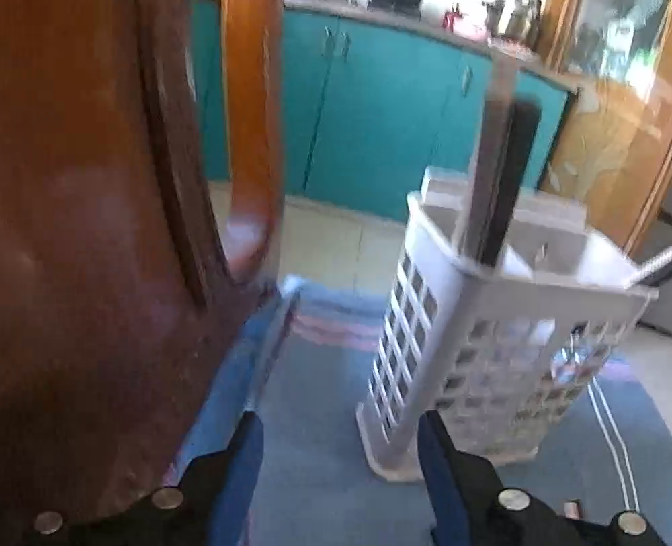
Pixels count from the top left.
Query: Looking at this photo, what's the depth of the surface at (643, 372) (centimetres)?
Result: 121.1 centimetres
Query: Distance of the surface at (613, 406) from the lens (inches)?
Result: 10.9 inches
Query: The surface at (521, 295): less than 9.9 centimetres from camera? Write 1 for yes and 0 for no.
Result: 0
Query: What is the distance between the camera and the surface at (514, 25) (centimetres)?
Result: 141.3 centimetres
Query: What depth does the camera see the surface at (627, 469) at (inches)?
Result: 8.8 inches
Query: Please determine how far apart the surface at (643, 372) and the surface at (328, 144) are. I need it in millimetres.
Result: 1458 millimetres
